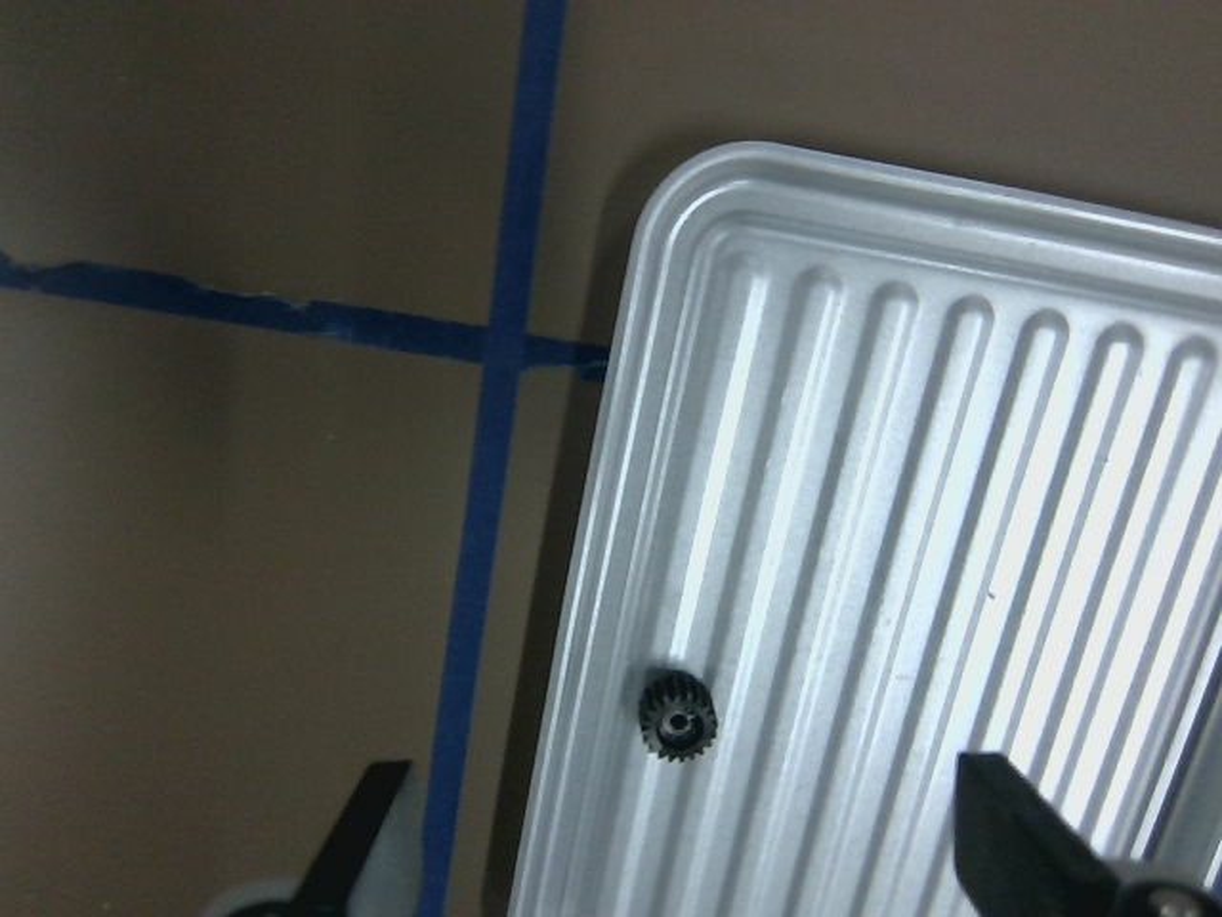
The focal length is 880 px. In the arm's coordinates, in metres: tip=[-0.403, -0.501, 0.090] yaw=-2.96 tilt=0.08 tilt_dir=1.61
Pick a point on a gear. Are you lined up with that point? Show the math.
Gear: pixel (676, 705)
Where the gripper would land: (662, 612)
Offset right in the picture: about 0.003 m
Offset up in the picture: about -0.022 m
Picture right, in the arm's axes = (cos(yaw), sin(yaw)) = (cos(-2.96), sin(-2.96)) = (-0.984, -0.181)
Picture up, in the arm's axes = (-sin(yaw), cos(yaw)) = (0.181, -0.984)
Move = offset right * picture right + offset up * picture up = 0.003 * (-0.984, -0.181) + (-0.022) * (0.181, -0.984) = (-0.007, 0.021) m
Goal = tip + move = (-0.403, -0.501) + (-0.007, 0.021) = (-0.410, -0.480) m
Distance to move = sqrt((-0.007)^2 + 0.021^2) = 0.022 m
Lined up (within 0.02 m)? 0.022 >= 0.02, so no
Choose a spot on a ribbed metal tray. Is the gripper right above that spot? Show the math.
Ribbed metal tray: pixel (902, 488)
Where the gripper would land: (662, 612)
Offset right in the picture: about 0.064 m
Offset up in the picture: about 0.035 m
Picture right, in the arm's axes = (cos(yaw), sin(yaw)) = (cos(-2.96), sin(-2.96)) = (-0.984, -0.181)
Picture up, in the arm's axes = (-sin(yaw), cos(yaw)) = (0.181, -0.984)
Move = offset right * picture right + offset up * picture up = 0.064 * (-0.984, -0.181) + 0.035 * (0.181, -0.984) = (-0.057, -0.046) m
Goal = tip + move = (-0.403, -0.501) + (-0.057, -0.046) = (-0.460, -0.547) m
Distance to move = sqrt((-0.057)^2 + (-0.046)^2) = 0.073 m
Lined up (within 0.02 m)? 0.073 >= 0.02, so no
